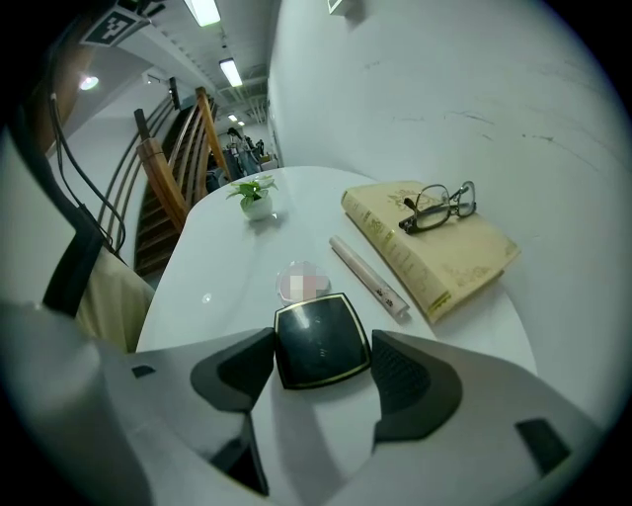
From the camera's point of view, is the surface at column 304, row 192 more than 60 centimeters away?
no

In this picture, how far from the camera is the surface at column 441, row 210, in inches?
Its depth is about 5.8 inches.

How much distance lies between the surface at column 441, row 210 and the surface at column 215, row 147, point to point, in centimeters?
Close to 361.0 centimeters.

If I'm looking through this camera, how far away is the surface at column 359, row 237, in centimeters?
The depth is 20.8 centimeters.

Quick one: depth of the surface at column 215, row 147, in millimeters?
Around 2195 millimeters.

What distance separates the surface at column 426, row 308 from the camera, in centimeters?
I'd say 10.7 centimeters.

